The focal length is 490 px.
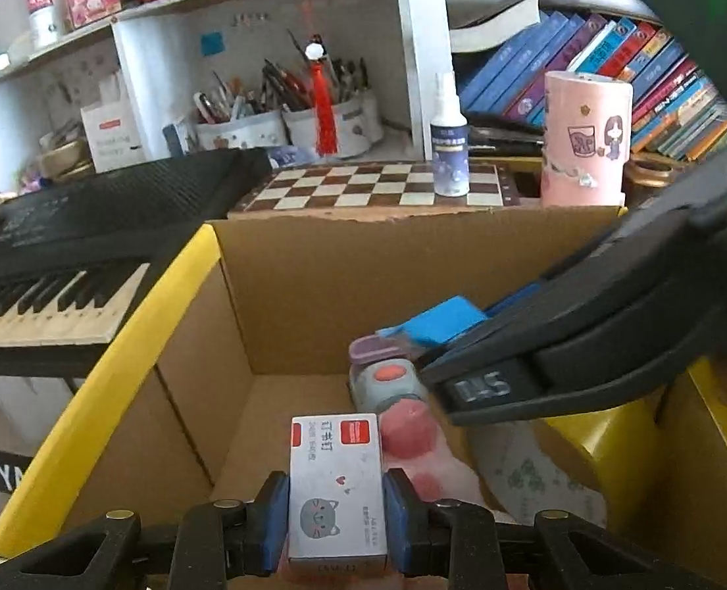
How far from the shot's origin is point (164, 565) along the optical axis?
7.9 centimetres

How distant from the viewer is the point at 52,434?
0.444 ft

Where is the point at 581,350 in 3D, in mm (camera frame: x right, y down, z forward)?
(48, 11, 99)

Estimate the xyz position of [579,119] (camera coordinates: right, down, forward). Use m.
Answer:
(0.195, -0.164, 0.397)

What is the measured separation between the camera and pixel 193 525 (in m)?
0.08

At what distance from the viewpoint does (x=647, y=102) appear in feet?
1.78

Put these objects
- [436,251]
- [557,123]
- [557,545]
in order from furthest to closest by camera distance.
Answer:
[557,123] → [436,251] → [557,545]

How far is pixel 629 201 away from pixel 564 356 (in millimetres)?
471

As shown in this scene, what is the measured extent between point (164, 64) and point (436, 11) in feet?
1.46

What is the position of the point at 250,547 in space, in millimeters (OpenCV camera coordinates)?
(-22, 50, 86)

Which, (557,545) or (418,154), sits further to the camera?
(418,154)

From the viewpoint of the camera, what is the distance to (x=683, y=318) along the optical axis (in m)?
0.09

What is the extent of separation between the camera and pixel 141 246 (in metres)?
0.48

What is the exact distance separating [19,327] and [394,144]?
572 mm

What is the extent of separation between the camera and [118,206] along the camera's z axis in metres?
0.56

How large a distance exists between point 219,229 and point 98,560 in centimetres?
22.3

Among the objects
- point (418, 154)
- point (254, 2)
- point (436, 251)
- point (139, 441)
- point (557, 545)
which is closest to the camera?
point (557, 545)

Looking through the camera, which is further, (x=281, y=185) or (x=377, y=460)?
(x=281, y=185)

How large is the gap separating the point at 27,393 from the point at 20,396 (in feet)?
0.16

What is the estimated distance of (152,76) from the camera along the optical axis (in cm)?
64.6

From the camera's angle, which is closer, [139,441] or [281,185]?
[139,441]

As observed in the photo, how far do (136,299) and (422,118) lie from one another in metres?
0.37

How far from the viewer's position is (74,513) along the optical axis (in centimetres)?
13.1
